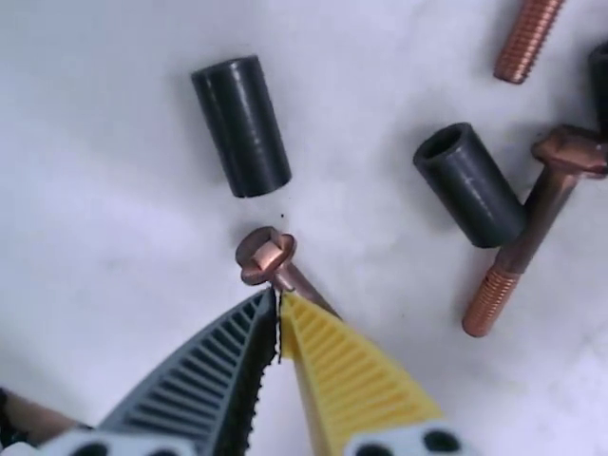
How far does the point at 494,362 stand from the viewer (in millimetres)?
162

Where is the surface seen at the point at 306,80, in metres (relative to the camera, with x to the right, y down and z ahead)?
(0.000, -0.042, 0.121)

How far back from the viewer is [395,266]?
14.5 cm

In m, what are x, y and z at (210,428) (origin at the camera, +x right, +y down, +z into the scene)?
(-0.017, 0.036, 0.078)

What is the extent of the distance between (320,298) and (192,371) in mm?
63

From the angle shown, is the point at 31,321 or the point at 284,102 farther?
the point at 31,321

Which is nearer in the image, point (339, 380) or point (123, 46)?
point (339, 380)

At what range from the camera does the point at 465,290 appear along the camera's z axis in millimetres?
149

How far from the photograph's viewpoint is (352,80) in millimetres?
121

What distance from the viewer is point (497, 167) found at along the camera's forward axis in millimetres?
119

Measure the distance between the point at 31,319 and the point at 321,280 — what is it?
106 millimetres

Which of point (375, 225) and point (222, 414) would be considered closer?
point (222, 414)

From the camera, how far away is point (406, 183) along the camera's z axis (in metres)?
0.133

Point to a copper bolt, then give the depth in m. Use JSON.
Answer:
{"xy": [266, 256], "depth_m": 0.129}

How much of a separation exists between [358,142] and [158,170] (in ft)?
0.203

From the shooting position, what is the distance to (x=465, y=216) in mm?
123

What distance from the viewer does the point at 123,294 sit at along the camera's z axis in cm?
15.1

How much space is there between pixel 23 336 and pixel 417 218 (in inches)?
5.84
